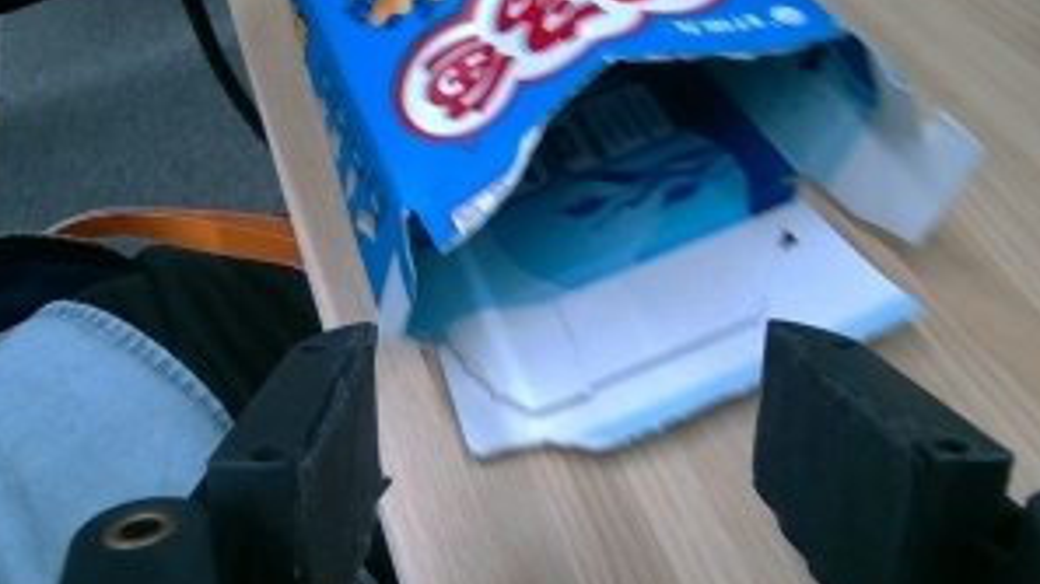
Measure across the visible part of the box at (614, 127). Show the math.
Real size ≈ 10.4 cm
Edge pixels: (349, 200), (879, 56)
Size in the image = √((879 − 349)² + (200 − 56)²) = 549 px
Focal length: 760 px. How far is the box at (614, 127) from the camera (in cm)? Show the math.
Depth = focal length × real size ÷ size in the image = 760 × 10.4 ÷ 549 = 14.4 cm
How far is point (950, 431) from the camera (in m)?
0.07
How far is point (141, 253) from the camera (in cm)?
28.7
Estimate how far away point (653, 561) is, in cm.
13.0
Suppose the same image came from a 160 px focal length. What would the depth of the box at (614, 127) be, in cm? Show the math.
Depth = focal length × real size ÷ size in the image = 160 × 10.4 ÷ 549 = 3.0 cm
